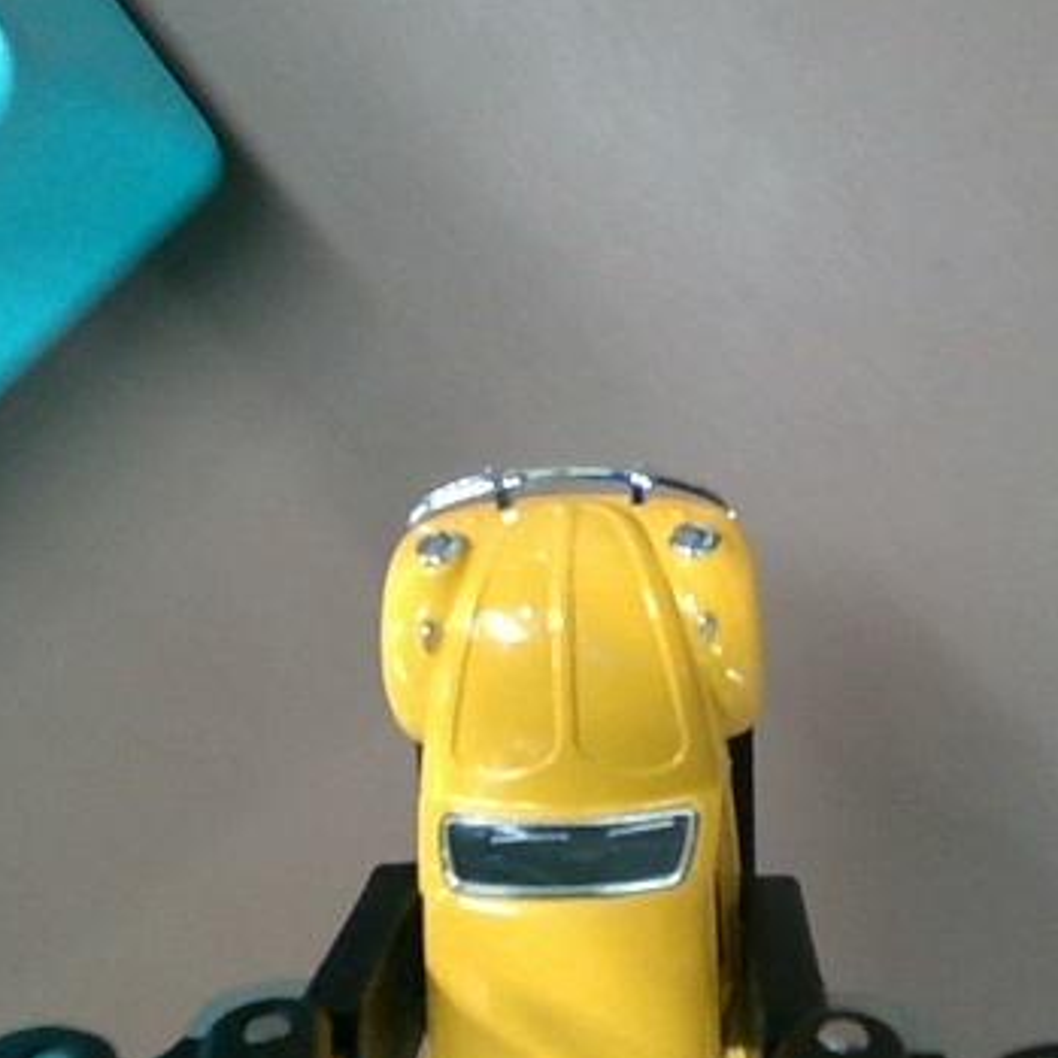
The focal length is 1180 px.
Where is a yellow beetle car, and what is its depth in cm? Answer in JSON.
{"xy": [571, 635], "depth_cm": 13.9}
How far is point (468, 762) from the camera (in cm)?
13.9
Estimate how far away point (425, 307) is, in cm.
33.8
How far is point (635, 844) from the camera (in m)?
0.137
